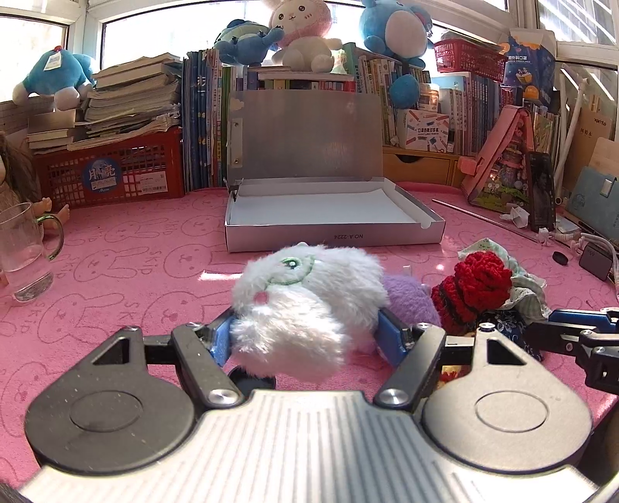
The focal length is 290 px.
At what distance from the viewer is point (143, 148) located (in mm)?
479

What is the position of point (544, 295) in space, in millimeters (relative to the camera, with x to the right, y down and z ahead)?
(228, 50, 210)

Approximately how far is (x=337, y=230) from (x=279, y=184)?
0.735 feet

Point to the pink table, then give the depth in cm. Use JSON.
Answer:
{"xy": [116, 279], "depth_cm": 27.6}

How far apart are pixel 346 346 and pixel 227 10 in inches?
33.33

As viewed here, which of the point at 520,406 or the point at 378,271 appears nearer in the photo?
the point at 520,406

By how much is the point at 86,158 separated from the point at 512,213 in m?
0.886

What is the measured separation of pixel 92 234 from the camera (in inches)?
14.69

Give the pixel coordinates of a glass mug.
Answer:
(25, 263)

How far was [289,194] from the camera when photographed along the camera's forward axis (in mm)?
541

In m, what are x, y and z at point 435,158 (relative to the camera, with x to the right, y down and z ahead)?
(0.298, -0.203, 0.621)

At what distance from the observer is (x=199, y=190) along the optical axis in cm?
55.8

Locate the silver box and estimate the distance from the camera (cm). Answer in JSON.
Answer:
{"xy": [333, 236], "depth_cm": 35.3}

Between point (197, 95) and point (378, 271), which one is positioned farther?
point (197, 95)

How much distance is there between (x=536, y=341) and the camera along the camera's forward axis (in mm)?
144

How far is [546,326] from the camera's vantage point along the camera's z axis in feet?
0.455

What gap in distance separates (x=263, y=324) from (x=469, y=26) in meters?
1.022

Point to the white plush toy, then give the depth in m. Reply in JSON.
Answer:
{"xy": [306, 298], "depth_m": 0.127}

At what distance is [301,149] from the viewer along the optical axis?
0.550 metres

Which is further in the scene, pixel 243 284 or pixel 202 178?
pixel 202 178

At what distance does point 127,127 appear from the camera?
426 millimetres
